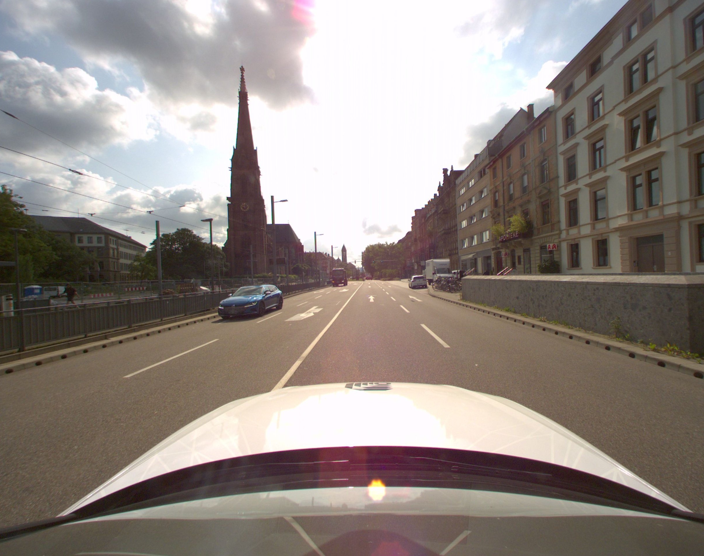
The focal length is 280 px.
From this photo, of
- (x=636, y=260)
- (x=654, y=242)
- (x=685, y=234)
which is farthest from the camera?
(x=636, y=260)

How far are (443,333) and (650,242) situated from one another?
17.0 m

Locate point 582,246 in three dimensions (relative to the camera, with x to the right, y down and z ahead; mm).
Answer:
(17684, -2388, 20800)

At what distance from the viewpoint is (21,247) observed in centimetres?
425

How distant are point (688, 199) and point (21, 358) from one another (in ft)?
79.0

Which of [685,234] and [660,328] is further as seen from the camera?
[685,234]

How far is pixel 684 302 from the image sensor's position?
5.19 metres

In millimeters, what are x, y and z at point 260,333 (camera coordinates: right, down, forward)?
(-2825, 1687, 8835)

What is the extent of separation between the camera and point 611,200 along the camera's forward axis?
1784 centimetres

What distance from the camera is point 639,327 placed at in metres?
5.30

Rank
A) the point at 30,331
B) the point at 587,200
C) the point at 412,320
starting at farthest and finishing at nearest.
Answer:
the point at 587,200 > the point at 412,320 > the point at 30,331

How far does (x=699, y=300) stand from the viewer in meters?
5.17

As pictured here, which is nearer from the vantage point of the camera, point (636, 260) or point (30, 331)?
point (30, 331)

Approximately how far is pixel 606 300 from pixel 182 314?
14379mm

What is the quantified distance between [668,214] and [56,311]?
24.3 metres

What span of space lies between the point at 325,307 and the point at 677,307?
12.7 meters

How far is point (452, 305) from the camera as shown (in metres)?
14.6

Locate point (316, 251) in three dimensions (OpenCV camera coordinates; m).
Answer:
(-5.67, -4.20, 45.89)

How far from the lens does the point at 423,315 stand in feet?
36.8

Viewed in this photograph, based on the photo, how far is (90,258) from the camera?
265 feet

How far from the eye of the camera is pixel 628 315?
5.53m

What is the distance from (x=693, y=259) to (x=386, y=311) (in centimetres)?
1637

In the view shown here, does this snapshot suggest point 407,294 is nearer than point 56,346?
No
